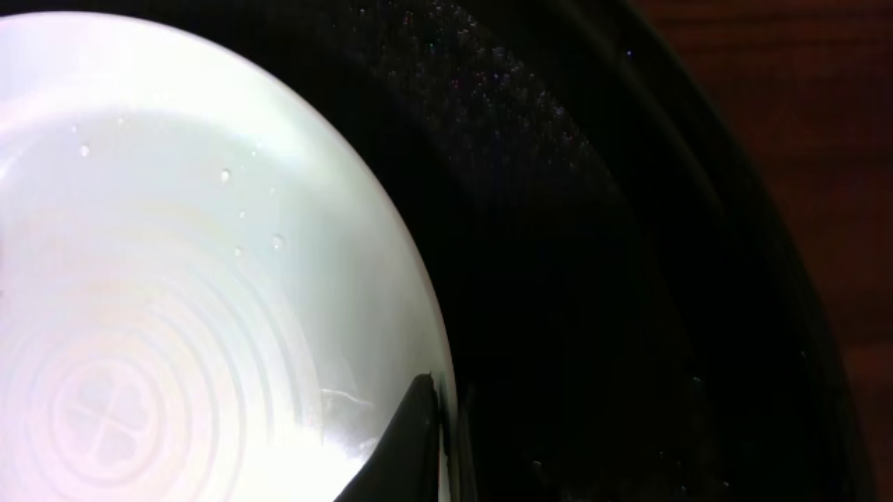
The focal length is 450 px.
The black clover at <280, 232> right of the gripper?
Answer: Not visible.
Give the pixel coordinates of the embossed clover.
Answer: <105, 410>
